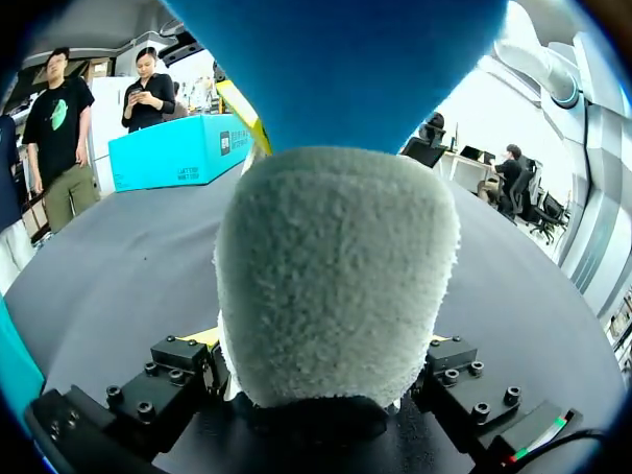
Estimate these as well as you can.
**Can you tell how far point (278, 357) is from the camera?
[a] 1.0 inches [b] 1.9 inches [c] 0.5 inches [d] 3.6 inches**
[b] 1.9 inches

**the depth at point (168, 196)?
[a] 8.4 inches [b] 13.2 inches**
[b] 13.2 inches

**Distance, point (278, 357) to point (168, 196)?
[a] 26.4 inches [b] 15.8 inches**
[b] 15.8 inches

